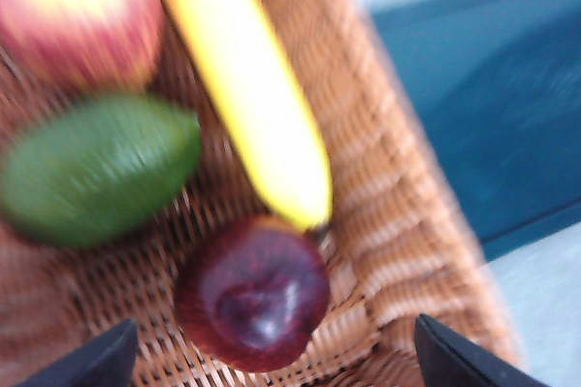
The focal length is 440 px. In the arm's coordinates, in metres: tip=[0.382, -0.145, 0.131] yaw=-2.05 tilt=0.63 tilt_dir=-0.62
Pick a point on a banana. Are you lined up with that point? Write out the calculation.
Banana: pixel (256, 98)
Spot straight below the gripper: (270, 332)
Gap right in the picture ≈ -0.005 m
Gap up in the picture ≈ 0.100 m
Picture right, in the arm's axes = (cos(yaw), sin(yaw)) = (cos(-2.05), sin(-2.05)) = (-0.461, -0.887)
Picture up, in the arm's axes = (-sin(yaw), cos(yaw)) = (0.887, -0.461)
Move = gap right × picture right + gap up × picture up = -0.005 × (-0.461, -0.887) + 0.100 × (0.887, -0.461) = (0.091, -0.042) m
New position = tip + move = (0.382, -0.145) + (0.091, -0.042) = (0.473, -0.187) m
Distance to move = √(0.091² + (-0.042)²) = 0.100 m
Lined up (within 0.02 m)? 0.100 ≥ 0.02, so no
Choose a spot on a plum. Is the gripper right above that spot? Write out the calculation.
Plum: pixel (253, 294)
Spot straight below the gripper: (270, 332)
Gap right in the picture ≈ -0.006 m
Gap up in the picture ≈ 0.014 m
Picture right, in the arm's axes = (cos(yaw), sin(yaw)) = (cos(-2.05), sin(-2.05)) = (-0.461, -0.887)
Picture up, in the arm's axes = (-sin(yaw), cos(yaw)) = (0.887, -0.461)
Move = gap right × picture right + gap up × picture up = -0.006 × (-0.461, -0.887) + 0.014 × (0.887, -0.461) = (0.015, -0.001) m
New position = tip + move = (0.382, -0.145) + (0.015, -0.001) = (0.397, -0.146) m
Distance to move = √(0.015² + (-0.001)²) = 0.015 m
Lined up (within 0.02 m)? 0.015 < 0.02, so yes
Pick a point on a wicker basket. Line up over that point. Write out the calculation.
Wicker basket: pixel (387, 234)
Spot straight below the gripper: (270, 332)
Gap right in the picture ≈ 0.056 m
Gap up in the picture ≈ 0.044 m
Picture right, in the arm's axes = (cos(yaw), sin(yaw)) = (cos(-2.05), sin(-2.05)) = (-0.461, -0.887)
Picture up, in the arm's axes = (-sin(yaw), cos(yaw)) = (0.887, -0.461)
Move = gap right × picture right + gap up × picture up = 0.056 × (-0.461, -0.887) + 0.044 × (0.887, -0.461) = (0.013, -0.070) m
New position = tip + move = (0.382, -0.145) + (0.013, -0.070) = (0.395, -0.215) m
Distance to move = √(0.013² + (-0.070)²) = 0.071 m
Lined up before moving (within 0.02 m)? 0.071 ≥ 0.02, so no
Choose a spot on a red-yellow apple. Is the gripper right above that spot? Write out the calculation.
Red-yellow apple: pixel (78, 30)
Spot straight below the gripper: (270, 332)
Gap right in the picture ≈ -0.075 m
Gap up in the picture ≈ 0.111 m
Picture right, in the arm's axes = (cos(yaw), sin(yaw)) = (cos(-2.05), sin(-2.05)) = (-0.461, -0.887)
Picture up, in the arm's axes = (-sin(yaw), cos(yaw)) = (0.887, -0.461)
Move = gap right × picture right + gap up × picture up = -0.075 × (-0.461, -0.887) + 0.111 × (0.887, -0.461) = (0.133, 0.015) m
New position = tip + move = (0.382, -0.145) + (0.133, 0.015) = (0.515, -0.130) m
Distance to move = √(0.133² + 0.015²) = 0.134 m
Lined up (within 0.02 m)? 0.134 ≥ 0.02, so no
